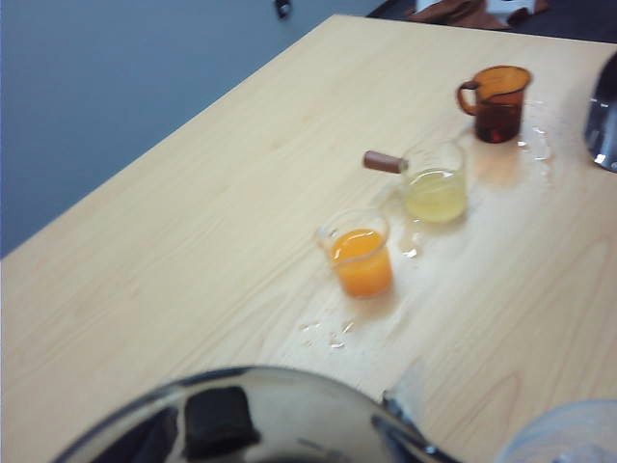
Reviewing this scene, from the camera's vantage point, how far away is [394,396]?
1.065 ft

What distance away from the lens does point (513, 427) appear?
0.292 metres

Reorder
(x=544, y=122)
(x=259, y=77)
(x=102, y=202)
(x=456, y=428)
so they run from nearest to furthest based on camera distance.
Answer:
1. (x=456, y=428)
2. (x=544, y=122)
3. (x=102, y=202)
4. (x=259, y=77)

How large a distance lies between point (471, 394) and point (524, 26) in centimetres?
187.6

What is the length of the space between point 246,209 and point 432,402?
11.62 inches

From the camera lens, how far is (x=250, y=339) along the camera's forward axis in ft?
1.277

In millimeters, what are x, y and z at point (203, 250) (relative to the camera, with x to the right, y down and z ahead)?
(-124, 19, 481)

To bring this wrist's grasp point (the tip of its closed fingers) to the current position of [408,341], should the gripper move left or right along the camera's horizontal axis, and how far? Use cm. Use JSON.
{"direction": "right", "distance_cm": 8.3}

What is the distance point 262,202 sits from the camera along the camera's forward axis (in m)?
0.512

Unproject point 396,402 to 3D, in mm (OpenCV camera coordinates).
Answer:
(58, 124, 321)

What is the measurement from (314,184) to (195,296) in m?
0.183

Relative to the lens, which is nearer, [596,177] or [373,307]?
[373,307]

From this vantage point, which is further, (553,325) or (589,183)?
(589,183)

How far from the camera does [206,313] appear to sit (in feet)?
1.380

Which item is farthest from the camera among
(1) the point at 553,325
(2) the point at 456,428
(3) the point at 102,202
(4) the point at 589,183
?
(3) the point at 102,202

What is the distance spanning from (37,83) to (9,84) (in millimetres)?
73

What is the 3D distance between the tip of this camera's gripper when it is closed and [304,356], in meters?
0.278

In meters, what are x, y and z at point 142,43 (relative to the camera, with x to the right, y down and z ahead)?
(-0.577, -0.625, 1.456)

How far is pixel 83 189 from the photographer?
143.9 cm

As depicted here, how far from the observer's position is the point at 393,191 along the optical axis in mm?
470

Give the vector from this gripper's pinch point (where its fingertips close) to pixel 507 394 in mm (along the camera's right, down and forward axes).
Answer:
(142, 75, 211)

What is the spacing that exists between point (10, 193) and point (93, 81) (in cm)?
41.6

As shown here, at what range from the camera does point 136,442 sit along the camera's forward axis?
7.9 centimetres

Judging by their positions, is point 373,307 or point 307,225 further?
point 307,225

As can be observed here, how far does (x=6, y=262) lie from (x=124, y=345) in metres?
0.259

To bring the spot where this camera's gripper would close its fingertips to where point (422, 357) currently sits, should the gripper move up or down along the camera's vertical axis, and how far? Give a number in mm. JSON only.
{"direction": "down", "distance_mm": 59}

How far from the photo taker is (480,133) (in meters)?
0.483
